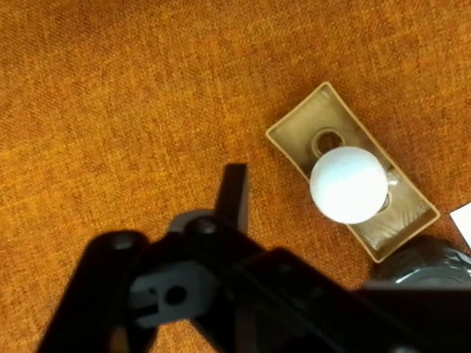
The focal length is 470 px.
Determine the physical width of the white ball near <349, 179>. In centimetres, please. 3.6 cm
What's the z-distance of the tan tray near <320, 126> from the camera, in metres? Around 0.243 m.
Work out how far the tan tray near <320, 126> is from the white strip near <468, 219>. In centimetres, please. Best guess: 9.2 cm.
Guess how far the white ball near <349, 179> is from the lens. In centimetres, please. Around 21.5 cm.
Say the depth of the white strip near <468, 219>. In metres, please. The white strip near <468, 219> sits about 0.247 m away.
